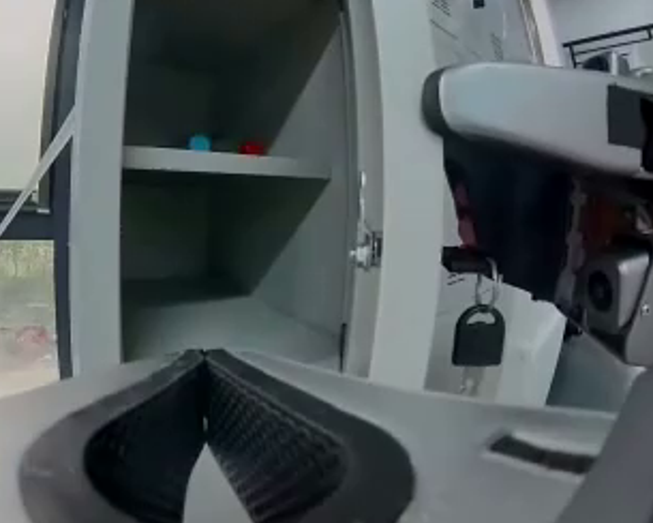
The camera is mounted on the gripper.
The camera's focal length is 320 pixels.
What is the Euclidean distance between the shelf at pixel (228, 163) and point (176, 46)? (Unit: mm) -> About 334 mm, straight-line.
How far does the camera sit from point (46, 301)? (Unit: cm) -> Maybe 72.2 cm.
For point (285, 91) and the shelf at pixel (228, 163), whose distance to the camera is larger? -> Point (285, 91) sits farther back.
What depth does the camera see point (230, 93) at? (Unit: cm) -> Approximately 55.5 cm.
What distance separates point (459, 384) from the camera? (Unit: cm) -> Depth: 64.6 cm.
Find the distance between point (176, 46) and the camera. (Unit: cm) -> Somewhere near 43.2 cm.
